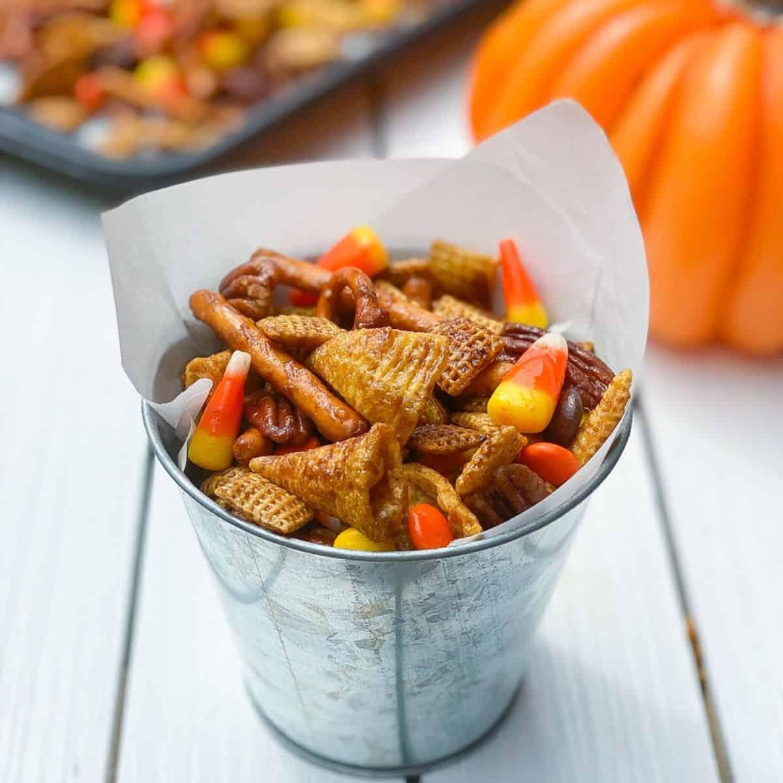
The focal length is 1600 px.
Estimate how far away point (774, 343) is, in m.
0.427
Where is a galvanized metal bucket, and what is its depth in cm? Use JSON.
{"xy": [381, 627], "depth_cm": 29.0}
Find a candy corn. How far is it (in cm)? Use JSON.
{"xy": [220, 418], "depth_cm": 29.4}
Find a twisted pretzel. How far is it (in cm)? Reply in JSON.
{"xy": [309, 279], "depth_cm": 31.8}
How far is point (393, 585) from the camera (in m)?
0.278
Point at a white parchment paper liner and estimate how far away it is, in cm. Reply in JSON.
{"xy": [408, 211], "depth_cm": 34.3}
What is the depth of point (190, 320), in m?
0.324
